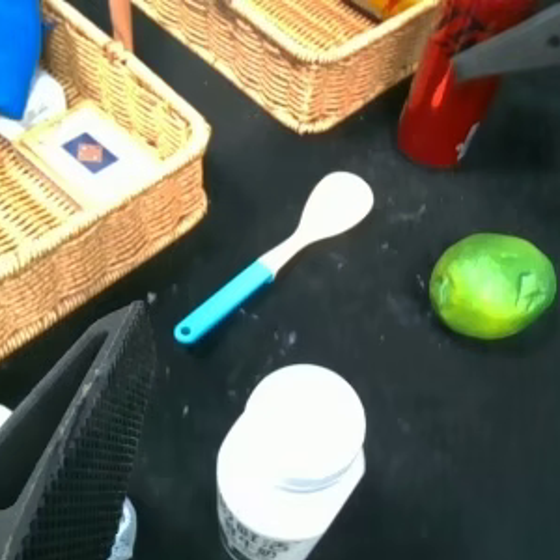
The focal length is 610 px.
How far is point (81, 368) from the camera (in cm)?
9.9
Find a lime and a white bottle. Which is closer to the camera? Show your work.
Lime: at (493, 282), depth ~ 35.6 cm
White bottle: at (290, 456), depth ~ 19.2 cm
Comparison: 19.2 < 35.6
Closer: white bottle
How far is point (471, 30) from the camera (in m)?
0.376
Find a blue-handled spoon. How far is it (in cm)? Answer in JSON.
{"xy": [340, 204], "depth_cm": 42.8}
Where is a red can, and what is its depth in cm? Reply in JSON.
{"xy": [447, 103], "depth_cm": 41.7}
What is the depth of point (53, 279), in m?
0.331
